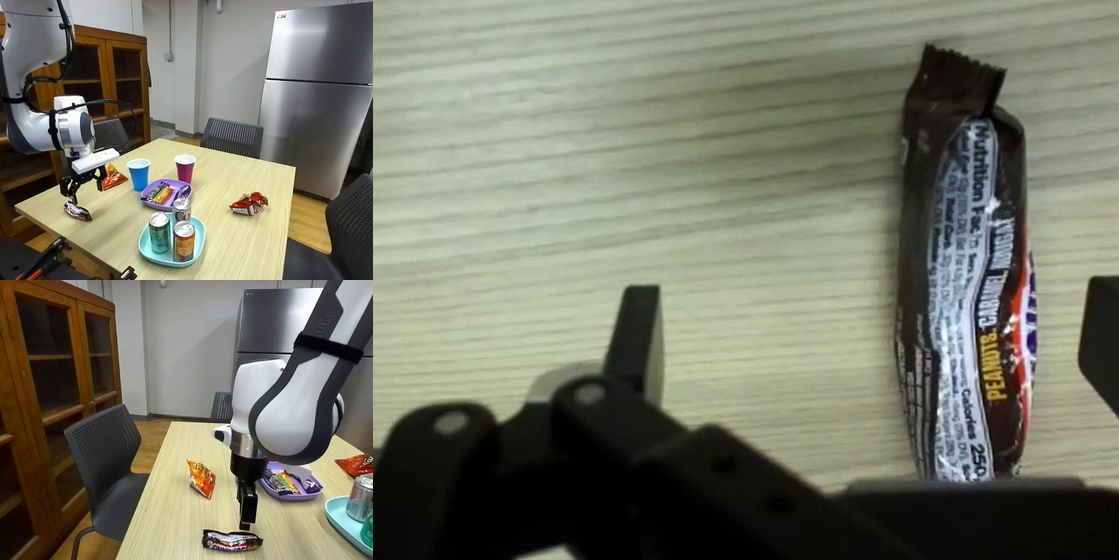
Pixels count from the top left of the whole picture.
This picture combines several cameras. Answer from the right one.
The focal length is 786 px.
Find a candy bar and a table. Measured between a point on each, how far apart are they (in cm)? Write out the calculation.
Candy bar: pixel (966, 275), depth ≈ 20.4 cm
Table: pixel (462, 117), depth ≈ 21.4 cm
Gap in the image plane ≈ 14.1 cm
Depth gap = 21.4 - 20.4 = 1.0 cm
Distance = √(gap in the image plane² + depth gap²) = √(14.1² + 1.0²) = 14.1 cm
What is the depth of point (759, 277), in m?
0.23
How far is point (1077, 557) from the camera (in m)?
0.09
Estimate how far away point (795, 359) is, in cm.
23.9
